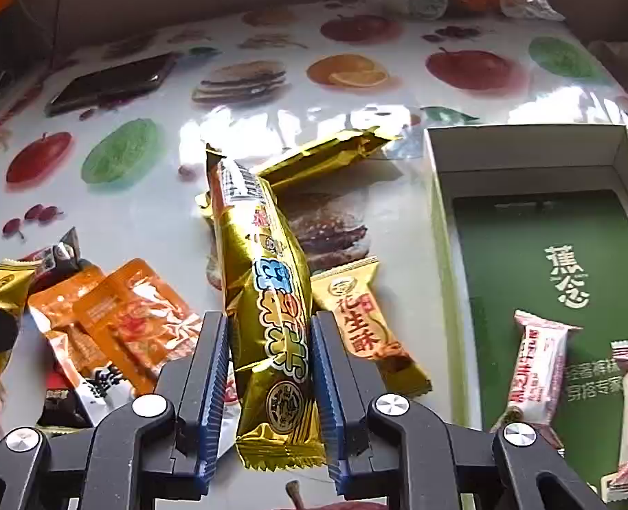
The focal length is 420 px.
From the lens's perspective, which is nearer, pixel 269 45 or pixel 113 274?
pixel 113 274

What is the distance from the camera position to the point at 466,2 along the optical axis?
0.408 m

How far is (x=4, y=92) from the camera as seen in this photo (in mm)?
527

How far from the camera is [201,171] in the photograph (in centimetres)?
30.3

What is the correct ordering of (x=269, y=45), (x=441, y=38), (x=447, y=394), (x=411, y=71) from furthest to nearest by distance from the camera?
(x=269, y=45) > (x=441, y=38) > (x=411, y=71) > (x=447, y=394)

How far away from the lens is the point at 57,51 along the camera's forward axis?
0.577 metres

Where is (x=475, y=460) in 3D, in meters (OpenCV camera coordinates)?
(0.033, 0.041, 0.072)

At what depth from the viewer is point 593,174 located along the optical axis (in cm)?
23.9

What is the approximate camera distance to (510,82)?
32.4 cm

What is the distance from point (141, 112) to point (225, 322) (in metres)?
0.341

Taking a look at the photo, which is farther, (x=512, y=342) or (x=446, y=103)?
(x=446, y=103)

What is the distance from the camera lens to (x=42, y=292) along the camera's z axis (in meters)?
0.227

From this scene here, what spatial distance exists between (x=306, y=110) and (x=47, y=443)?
0.315 m

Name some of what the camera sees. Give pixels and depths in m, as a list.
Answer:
- long gold snack bar (266, 295): 0.120 m

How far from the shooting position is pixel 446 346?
0.193m

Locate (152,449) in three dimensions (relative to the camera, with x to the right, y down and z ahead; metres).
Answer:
(-0.030, 0.038, 0.071)

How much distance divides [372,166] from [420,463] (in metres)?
0.233

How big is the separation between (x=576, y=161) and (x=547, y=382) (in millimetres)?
166
